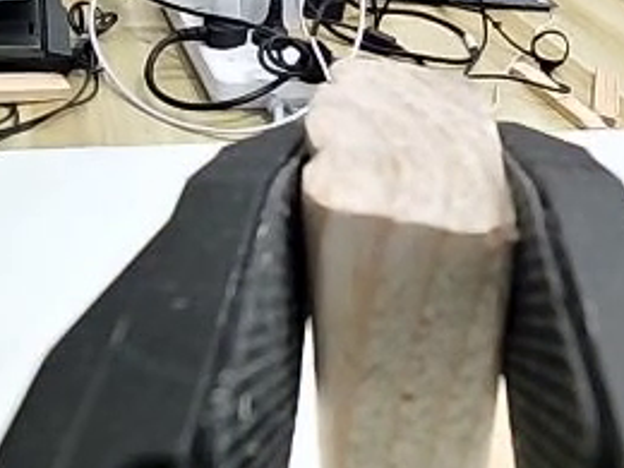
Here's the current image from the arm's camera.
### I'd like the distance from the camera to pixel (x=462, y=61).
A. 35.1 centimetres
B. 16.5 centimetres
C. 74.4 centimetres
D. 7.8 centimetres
C

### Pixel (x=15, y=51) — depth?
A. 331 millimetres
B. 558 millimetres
B

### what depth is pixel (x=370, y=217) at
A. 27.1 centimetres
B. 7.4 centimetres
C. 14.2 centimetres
B

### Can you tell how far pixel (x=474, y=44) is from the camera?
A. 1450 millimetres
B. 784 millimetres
B

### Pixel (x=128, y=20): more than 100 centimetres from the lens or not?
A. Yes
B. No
B

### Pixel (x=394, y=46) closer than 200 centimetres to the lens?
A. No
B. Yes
B

